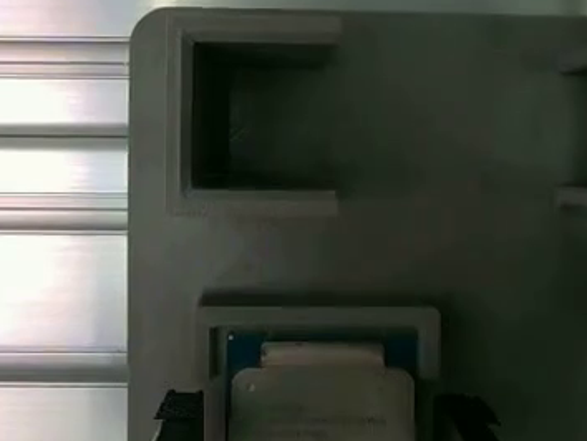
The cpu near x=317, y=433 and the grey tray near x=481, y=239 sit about 2.4 in from each other.
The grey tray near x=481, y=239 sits 6.5 in from the camera.
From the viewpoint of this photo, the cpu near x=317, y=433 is 6.1 in away.
